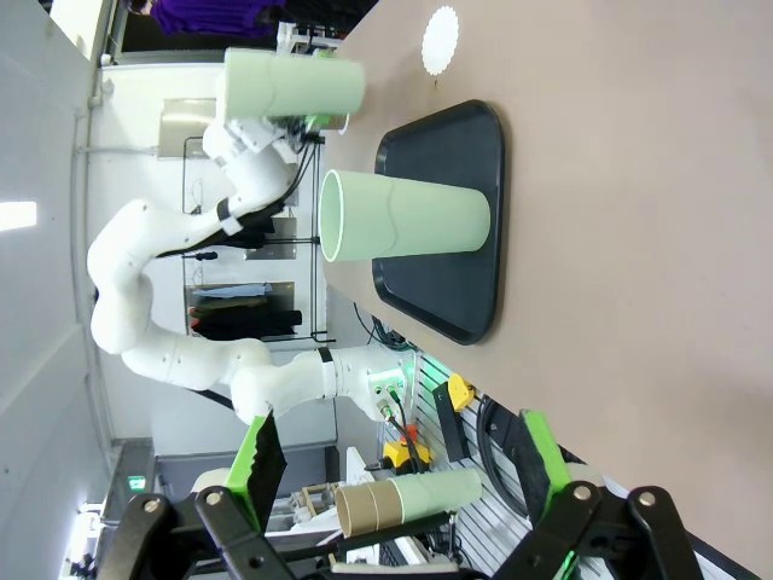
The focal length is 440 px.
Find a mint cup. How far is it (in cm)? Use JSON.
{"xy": [375, 216], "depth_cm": 37.4}
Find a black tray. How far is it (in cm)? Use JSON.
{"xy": [454, 145], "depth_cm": 48.3}
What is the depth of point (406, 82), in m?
0.598
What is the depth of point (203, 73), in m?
3.621
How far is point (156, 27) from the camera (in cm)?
344.4
